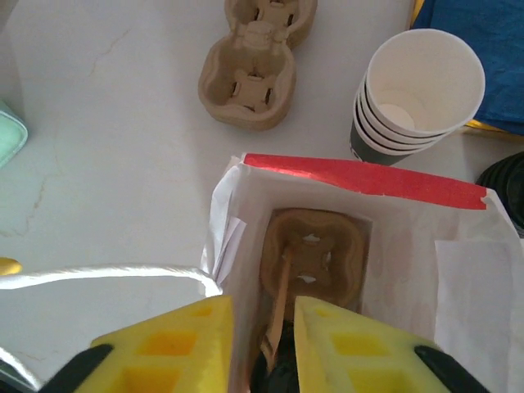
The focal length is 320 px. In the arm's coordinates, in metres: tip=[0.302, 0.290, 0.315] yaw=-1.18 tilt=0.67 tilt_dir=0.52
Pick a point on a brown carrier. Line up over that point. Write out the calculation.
Brown carrier: at (315, 254)
Going straight down, the gripper lands at: (288, 273)
Offset right in the picture ≈ 0.032 m
Offset up in the picture ≈ 0.023 m
Picture right, in the arm's axes = (cos(yaw), sin(yaw)) = (cos(-1.18), sin(-1.18)) = (0.381, -0.925)
Picture up, in the arm's axes = (-sin(yaw), cos(yaw)) = (0.925, 0.381)
Move = offset right · picture right + offset up · picture up = 0.032 · (0.381, -0.925) + 0.023 · (0.925, 0.381) = (0.033, -0.021) m
New position = tip + move = (0.302, 0.290) + (0.033, -0.021) = (0.335, 0.269) m
Distance to move = √(0.033² + (-0.021)²) = 0.039 m
Already lined up (within 0.02 m)? 0.039 ≥ 0.02, so no
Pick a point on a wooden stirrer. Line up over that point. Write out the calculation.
Wooden stirrer: at (280, 299)
Going straight down, the gripper lands at: (288, 273)
Offset right in the picture ≈ -0.008 m
Offset up in the picture ≈ -0.026 m
Picture right, in the arm's axes = (cos(yaw), sin(yaw)) = (cos(-1.18), sin(-1.18)) = (0.381, -0.925)
Picture up, in the arm's axes = (-sin(yaw), cos(yaw)) = (0.925, 0.381)
Move = offset right · picture right + offset up · picture up = -0.008 · (0.381, -0.925) + (-0.026) · (0.925, 0.381) = (-0.027, -0.003) m
New position = tip + move = (0.302, 0.290) + (-0.027, -0.003) = (0.275, 0.287) m
Distance to move = √((-0.027)² + (-0.003)²) = 0.027 m
Already lined up (within 0.02 m)? 0.027 ≥ 0.02, so no
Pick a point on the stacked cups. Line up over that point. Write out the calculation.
Stacked cups: at (417, 98)
Going straight down, the gripper lands at: (288, 273)
Offset right in the picture ≈ 0.132 m
Offset up in the picture ≈ 0.174 m
Picture right, in the arm's axes = (cos(yaw), sin(yaw)) = (cos(-1.18), sin(-1.18)) = (0.381, -0.925)
Picture up, in the arm's axes = (-sin(yaw), cos(yaw)) = (0.925, 0.381)
Move = offset right · picture right + offset up · picture up = 0.132 · (0.381, -0.925) + 0.174 · (0.925, 0.381) = (0.211, -0.056) m
New position = tip + move = (0.302, 0.290) + (0.211, -0.056) = (0.513, 0.234) m
Distance to move = √(0.211² + (-0.056)²) = 0.218 m
Already lined up (within 0.02 m)? 0.218 ≥ 0.02, so no
